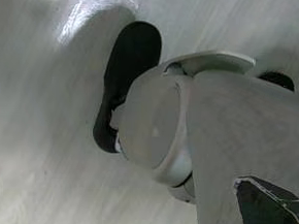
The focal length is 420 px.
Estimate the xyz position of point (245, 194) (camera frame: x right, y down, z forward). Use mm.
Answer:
(24, 21, 112)

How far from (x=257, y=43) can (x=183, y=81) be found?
11.61 inches

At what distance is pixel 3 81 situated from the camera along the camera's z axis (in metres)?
0.557

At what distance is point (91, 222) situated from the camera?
632 mm

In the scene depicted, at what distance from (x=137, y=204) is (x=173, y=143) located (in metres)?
0.375

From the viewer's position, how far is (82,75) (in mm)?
575

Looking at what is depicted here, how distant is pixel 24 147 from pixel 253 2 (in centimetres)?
37.0

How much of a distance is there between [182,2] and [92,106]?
0.183 meters

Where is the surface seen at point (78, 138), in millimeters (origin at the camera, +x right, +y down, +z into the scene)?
(-102, 38, 594)

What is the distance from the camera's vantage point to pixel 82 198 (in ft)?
2.029

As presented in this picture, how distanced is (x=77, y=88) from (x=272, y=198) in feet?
1.631

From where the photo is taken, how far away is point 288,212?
0.093 metres

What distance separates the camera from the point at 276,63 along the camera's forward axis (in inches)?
24.50

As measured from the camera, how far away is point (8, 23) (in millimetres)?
543

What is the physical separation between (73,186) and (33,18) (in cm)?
24.5

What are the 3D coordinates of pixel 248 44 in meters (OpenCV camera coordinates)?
(0.134, -0.092, 0.609)

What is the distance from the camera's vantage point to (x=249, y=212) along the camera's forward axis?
4.30 inches

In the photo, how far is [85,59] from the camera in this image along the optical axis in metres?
0.571
